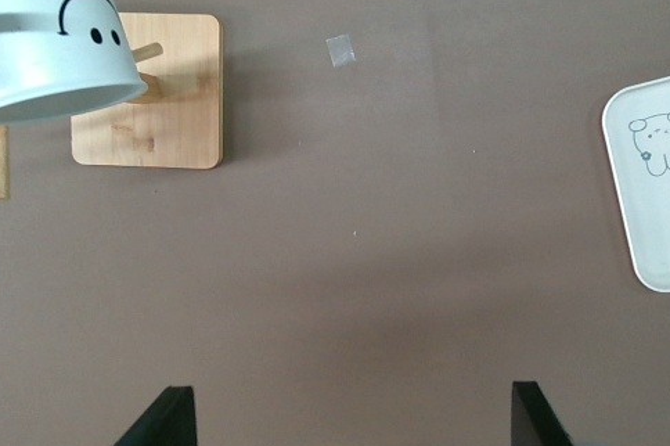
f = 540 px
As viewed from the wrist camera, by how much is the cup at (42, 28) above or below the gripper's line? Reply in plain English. That's 13.9 centimetres up, gripper frame.
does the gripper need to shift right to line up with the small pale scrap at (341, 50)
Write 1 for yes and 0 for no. 0
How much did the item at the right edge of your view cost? Can't tell from the photo.
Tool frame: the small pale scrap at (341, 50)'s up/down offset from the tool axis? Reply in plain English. Moving 17.5 centimetres up aligns it.
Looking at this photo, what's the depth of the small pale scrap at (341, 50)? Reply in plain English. Maybe 55.6 centimetres.
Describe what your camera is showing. A brownish-grey surface seen from above, with a pale cup with a face on a wooden stand at the upper left, a small piece of greyish tape near the top, part of a white tray with a cartoon drawing at the right, and two dark gripper fingers at the bottom.
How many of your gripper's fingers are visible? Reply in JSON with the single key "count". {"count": 2}
